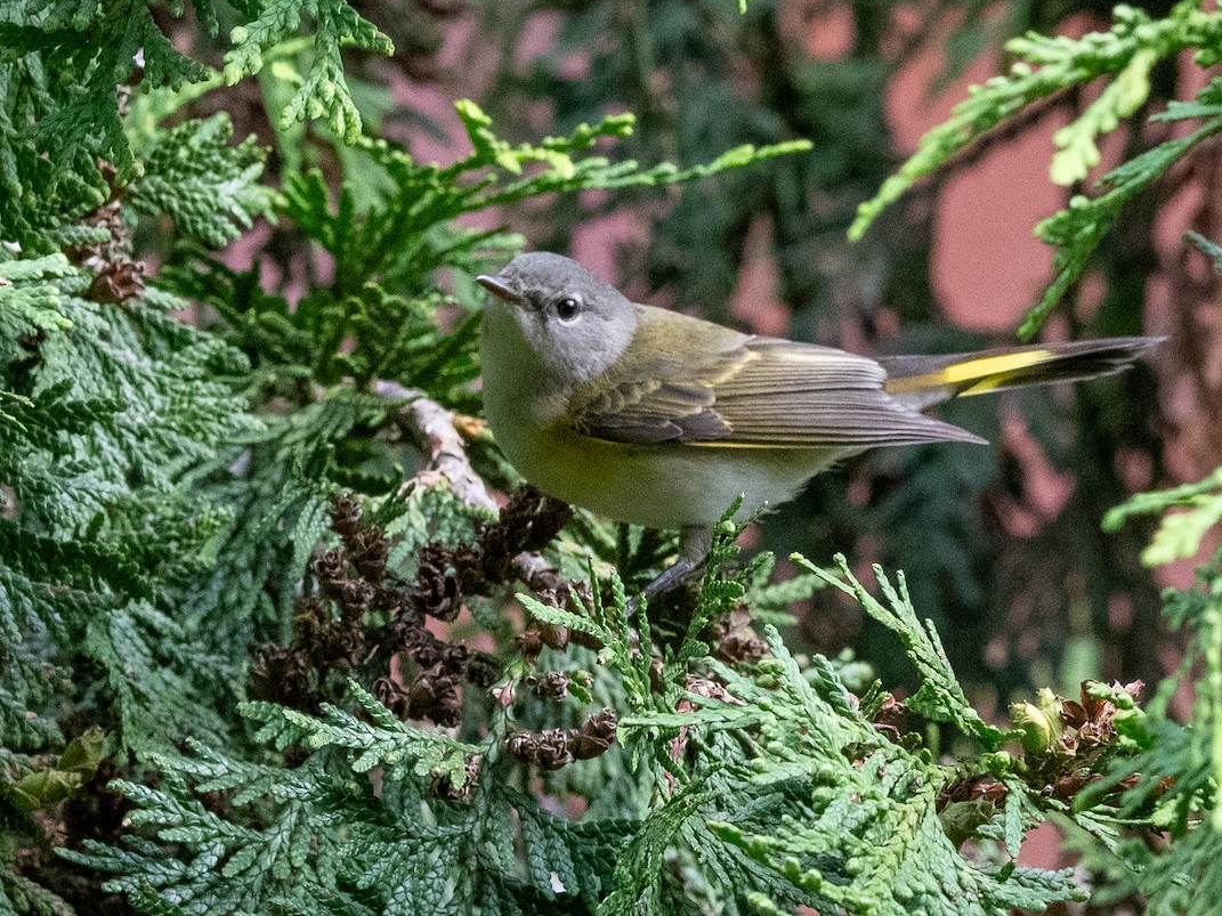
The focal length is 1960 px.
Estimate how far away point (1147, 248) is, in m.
0.45
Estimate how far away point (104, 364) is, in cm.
27.7
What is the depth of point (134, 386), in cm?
27.7
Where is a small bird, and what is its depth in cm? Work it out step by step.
Pixel: (706, 400)
Opposite edges: (487, 395), (1144, 351)
Size in pixels = √((1144 - 487)² + (395 - 351)²) = 658 px
Real size ≈ 11.8 cm
Depth = focal length · real size / size in pixels = 1960 · 11.8 / 658 = 35.1 cm
